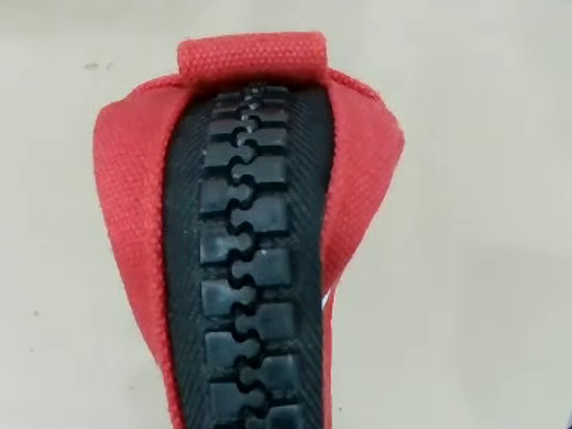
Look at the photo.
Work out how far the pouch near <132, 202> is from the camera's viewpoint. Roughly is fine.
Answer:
92 millimetres
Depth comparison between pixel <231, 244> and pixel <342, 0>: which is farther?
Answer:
pixel <342, 0>
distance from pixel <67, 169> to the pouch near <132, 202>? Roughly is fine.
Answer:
314 millimetres
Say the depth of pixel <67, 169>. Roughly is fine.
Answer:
375 millimetres
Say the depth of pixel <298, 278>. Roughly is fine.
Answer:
78 millimetres
